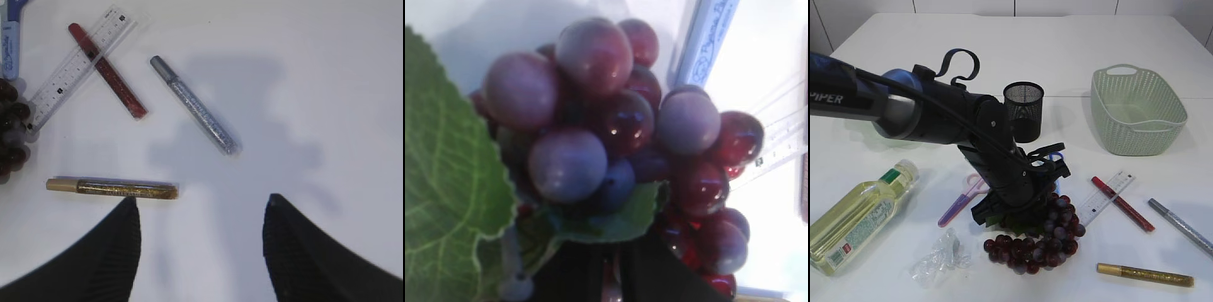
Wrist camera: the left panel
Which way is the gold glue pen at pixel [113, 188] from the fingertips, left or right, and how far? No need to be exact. left: 3 inches
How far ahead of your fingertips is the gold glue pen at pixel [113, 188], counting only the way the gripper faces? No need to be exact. 6 inches
